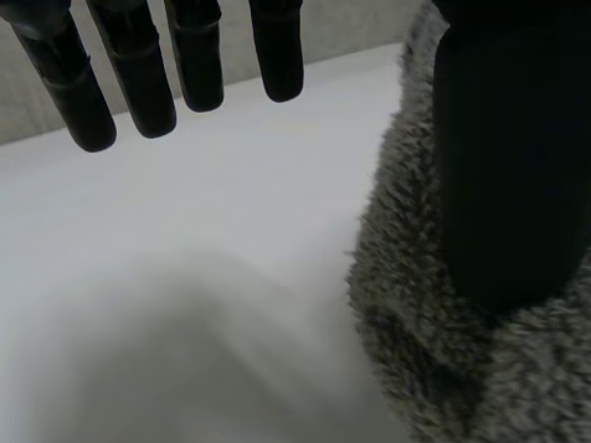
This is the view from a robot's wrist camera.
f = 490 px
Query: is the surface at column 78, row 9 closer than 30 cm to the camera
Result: No
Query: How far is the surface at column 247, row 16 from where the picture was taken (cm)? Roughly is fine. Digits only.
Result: 74
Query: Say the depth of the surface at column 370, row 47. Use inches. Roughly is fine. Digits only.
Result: 36
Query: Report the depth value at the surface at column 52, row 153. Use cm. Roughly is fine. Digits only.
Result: 52
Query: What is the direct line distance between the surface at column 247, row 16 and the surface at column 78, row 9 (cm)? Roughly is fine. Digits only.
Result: 25
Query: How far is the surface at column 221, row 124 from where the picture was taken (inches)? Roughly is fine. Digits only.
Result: 22
